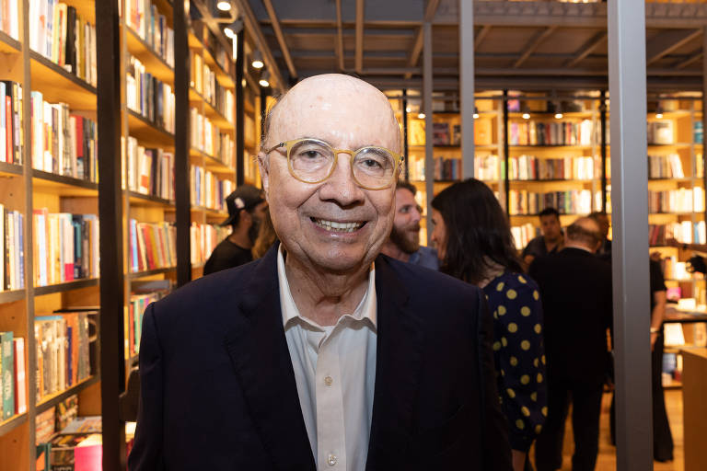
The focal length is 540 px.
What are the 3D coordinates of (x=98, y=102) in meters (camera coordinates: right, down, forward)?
(-1.01, -0.53, 2.15)

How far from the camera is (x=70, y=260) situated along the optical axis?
92.2 inches

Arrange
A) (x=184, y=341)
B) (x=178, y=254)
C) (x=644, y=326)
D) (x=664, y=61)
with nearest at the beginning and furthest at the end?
(x=184, y=341) → (x=644, y=326) → (x=178, y=254) → (x=664, y=61)

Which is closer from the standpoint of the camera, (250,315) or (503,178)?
(250,315)

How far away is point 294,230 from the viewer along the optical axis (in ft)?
3.13

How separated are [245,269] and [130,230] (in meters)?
2.16

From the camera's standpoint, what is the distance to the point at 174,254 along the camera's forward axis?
149 inches

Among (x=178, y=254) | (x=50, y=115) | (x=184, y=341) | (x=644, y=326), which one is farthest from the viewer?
(x=178, y=254)

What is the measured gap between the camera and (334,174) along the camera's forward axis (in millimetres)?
924

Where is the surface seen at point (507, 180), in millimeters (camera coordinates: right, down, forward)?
(2075, -737, 7316)

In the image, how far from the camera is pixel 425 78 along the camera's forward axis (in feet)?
16.1

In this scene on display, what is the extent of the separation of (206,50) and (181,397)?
13.6ft

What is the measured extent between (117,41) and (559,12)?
4.18 m

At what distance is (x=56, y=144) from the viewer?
7.38 feet

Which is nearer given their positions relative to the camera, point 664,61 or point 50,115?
point 50,115

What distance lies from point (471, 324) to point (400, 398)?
8.7 inches

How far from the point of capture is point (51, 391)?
216 cm

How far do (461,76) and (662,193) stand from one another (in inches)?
207

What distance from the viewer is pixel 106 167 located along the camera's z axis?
213 cm

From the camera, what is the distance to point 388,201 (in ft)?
3.22

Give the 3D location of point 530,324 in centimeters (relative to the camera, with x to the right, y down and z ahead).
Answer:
(63, 32, 195)

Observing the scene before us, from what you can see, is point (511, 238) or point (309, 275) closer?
point (309, 275)

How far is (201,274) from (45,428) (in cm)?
222
